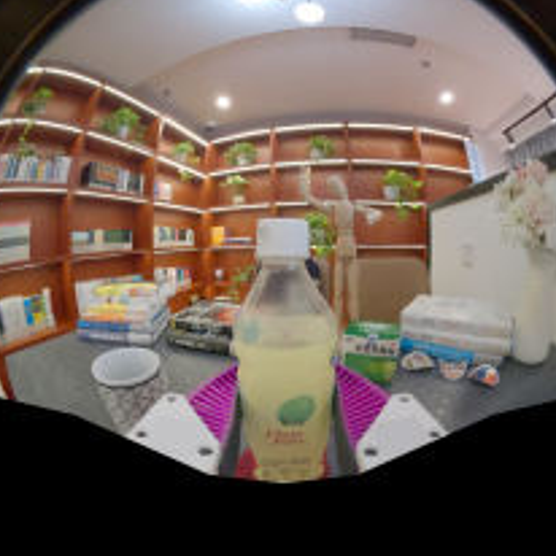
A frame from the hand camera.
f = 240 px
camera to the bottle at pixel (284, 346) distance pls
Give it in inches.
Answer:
Approximately 3.8 in.
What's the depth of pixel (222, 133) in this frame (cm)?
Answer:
242.6 cm, roughly.
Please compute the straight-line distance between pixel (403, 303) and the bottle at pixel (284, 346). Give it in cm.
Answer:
They're about 100.3 cm apart.
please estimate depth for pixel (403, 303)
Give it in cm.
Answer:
93.3 cm, roughly.
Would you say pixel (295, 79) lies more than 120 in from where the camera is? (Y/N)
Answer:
N
